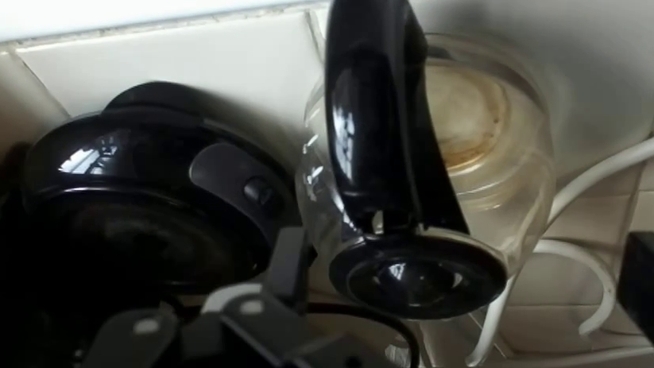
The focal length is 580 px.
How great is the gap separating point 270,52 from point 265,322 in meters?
0.19

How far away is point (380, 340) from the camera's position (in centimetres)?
55.3

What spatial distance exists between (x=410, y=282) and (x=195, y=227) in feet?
0.44

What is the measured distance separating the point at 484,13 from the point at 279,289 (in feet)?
0.56

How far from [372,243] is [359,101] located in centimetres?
5.9

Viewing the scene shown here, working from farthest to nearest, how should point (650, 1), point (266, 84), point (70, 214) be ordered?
point (70, 214) → point (266, 84) → point (650, 1)

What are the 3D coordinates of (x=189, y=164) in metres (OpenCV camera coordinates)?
(-0.069, -0.010, 0.295)

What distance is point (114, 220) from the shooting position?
0.32 meters

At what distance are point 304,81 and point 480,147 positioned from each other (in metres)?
0.10

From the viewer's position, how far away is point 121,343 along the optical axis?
0.10m

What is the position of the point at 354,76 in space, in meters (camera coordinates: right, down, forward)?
(0.009, -0.033, 0.182)

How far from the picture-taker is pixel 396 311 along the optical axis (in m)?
0.26

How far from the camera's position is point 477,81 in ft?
0.84

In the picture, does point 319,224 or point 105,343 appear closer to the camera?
point 105,343

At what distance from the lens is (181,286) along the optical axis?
0.38 meters

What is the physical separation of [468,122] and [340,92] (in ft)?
0.41

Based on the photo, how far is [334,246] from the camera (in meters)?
0.24

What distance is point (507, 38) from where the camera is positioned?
0.25 m

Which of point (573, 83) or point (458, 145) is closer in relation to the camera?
point (573, 83)

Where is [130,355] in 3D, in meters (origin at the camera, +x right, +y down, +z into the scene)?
(-0.033, 0.029, 0.100)

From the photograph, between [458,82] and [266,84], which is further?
[266,84]

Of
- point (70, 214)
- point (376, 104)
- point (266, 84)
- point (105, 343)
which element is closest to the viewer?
point (105, 343)

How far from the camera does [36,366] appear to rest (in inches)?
12.84
